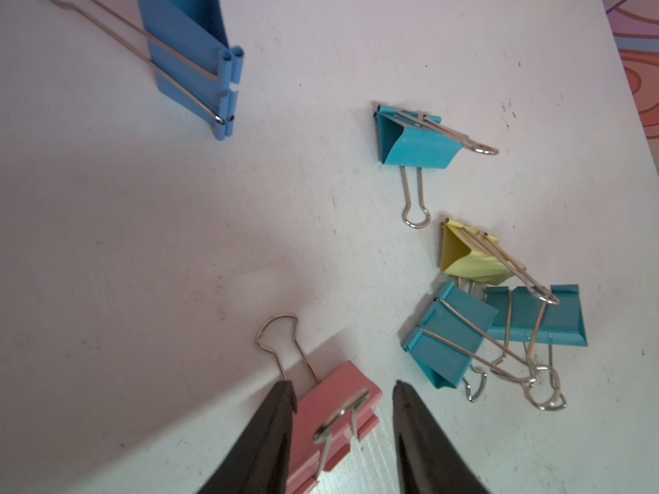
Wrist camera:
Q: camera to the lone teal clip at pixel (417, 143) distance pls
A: 15.4 cm
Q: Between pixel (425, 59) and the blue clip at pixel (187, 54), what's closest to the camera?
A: The blue clip at pixel (187, 54)
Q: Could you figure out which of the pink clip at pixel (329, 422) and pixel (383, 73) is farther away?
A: Pixel (383, 73)
